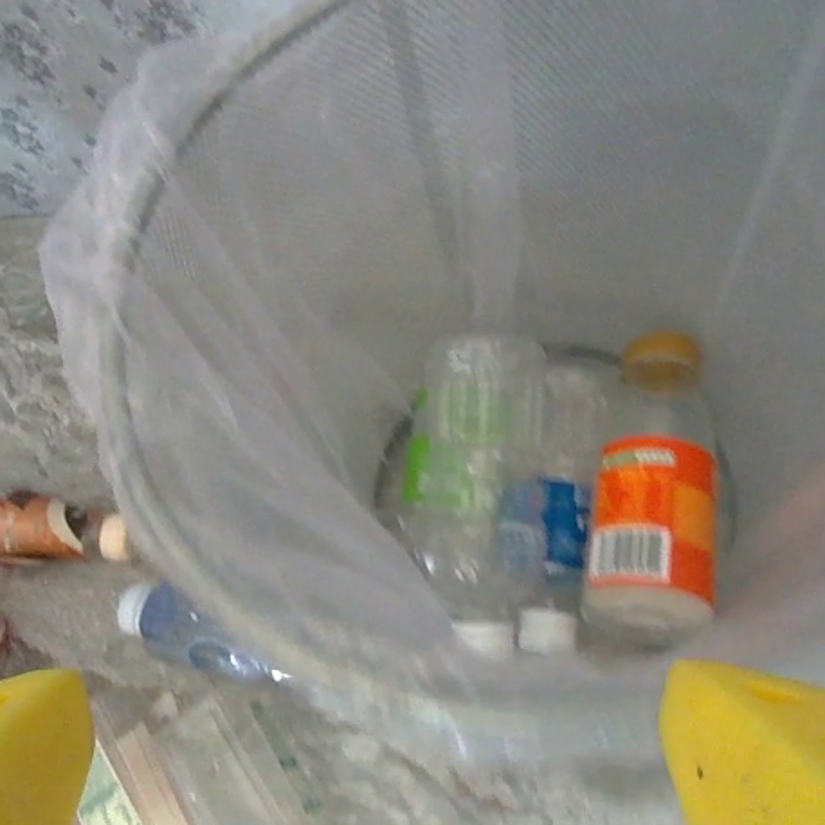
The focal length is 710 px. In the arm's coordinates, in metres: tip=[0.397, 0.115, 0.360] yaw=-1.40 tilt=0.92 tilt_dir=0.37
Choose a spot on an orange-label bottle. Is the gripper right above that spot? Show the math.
Orange-label bottle: pixel (651, 541)
Spot straight below the gripper: (448, 727)
Offset right in the picture ≈ 0.071 m
Offset up in the picture ≈ 0.086 m
Picture right, in the arm's axes = (cos(yaw), sin(yaw)) = (cos(-1.40), sin(-1.40)) = (0.170, -0.985)
Picture up, in the arm's axes = (-sin(yaw), cos(yaw)) = (0.985, 0.170)
Move = offset right × picture right + offset up × picture up = 0.071 × (0.170, -0.985) + 0.086 × (0.985, 0.170) = (0.097, -0.055) m
Target = tip + move = (0.397, 0.115) + (0.097, -0.055) = (0.494, 0.060) m
Distance to move = √(0.097² + (-0.055)²) = 0.112 m
Lined up (within 0.02 m)? 0.112 ≥ 0.02, so no
